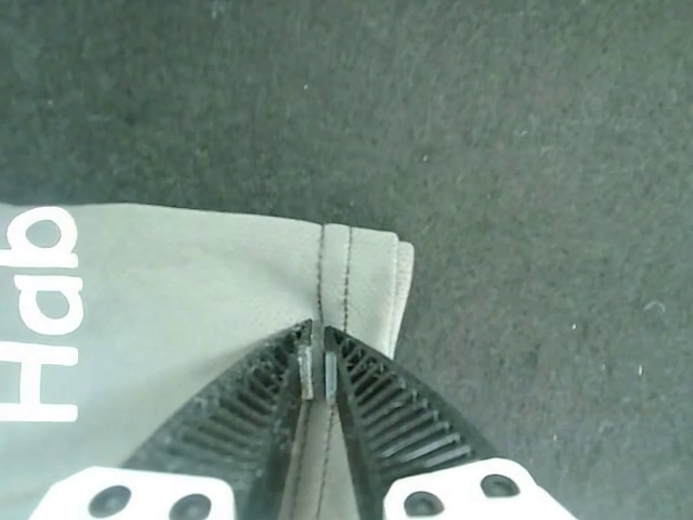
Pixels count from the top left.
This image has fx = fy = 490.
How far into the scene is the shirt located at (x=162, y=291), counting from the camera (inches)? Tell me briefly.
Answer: About 4.7 in from the camera.
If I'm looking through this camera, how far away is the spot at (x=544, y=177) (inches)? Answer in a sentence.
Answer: It's about 5.0 in away.
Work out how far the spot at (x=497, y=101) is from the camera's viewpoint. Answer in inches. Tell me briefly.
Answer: Looks like 4.9 in.
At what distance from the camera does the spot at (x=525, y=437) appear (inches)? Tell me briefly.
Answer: Depth: 5.4 in.
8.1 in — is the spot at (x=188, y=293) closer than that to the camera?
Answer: yes
